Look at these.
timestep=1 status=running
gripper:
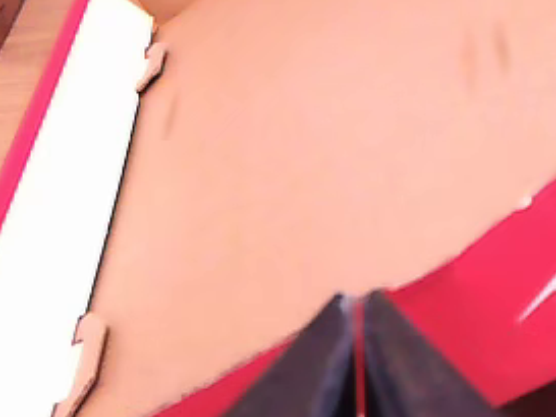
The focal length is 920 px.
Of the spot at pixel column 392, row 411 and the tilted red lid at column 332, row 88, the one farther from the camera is the tilted red lid at column 332, row 88.
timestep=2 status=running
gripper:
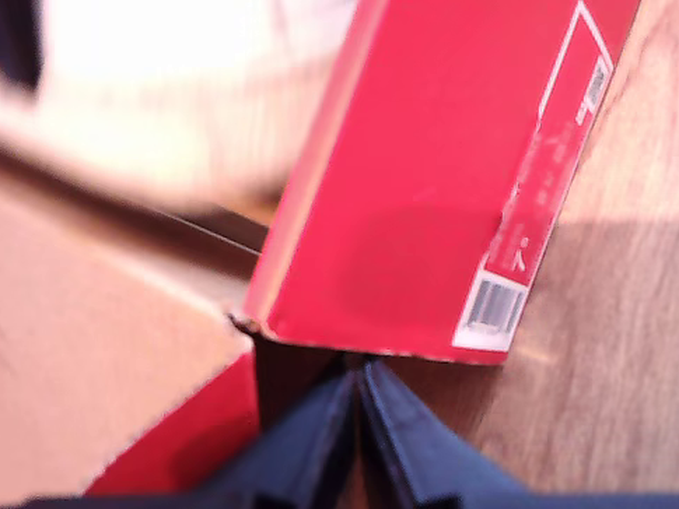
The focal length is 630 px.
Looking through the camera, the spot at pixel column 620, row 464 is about 168 mm away.
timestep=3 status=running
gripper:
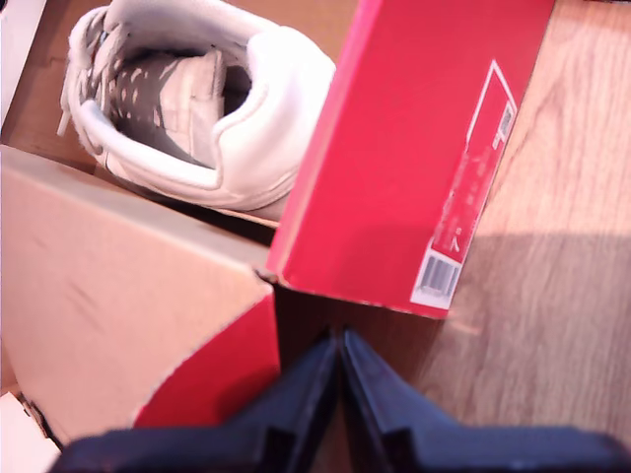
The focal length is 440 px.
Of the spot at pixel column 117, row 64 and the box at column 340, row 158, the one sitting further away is the spot at pixel column 117, row 64.
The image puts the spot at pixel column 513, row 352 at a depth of 173 mm.
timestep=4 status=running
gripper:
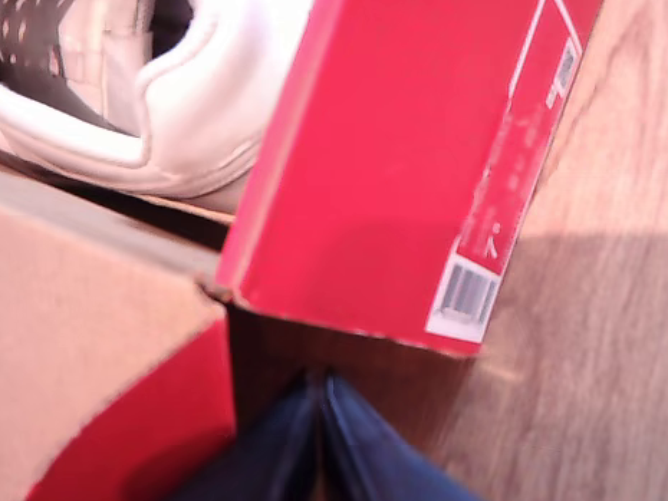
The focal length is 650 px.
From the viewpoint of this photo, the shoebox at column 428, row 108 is 120 mm away.
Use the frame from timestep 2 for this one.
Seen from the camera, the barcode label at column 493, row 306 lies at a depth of 162 mm.
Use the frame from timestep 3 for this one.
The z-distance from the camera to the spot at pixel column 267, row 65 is 144 mm.
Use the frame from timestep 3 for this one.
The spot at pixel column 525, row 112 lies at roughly 191 mm from the camera.
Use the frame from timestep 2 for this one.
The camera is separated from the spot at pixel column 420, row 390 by 203 mm.
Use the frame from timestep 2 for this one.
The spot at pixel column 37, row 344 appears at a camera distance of 163 mm.
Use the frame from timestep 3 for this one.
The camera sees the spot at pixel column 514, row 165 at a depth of 188 mm.
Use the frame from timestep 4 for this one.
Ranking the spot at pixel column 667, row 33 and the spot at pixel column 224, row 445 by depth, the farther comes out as the spot at pixel column 667, row 33.
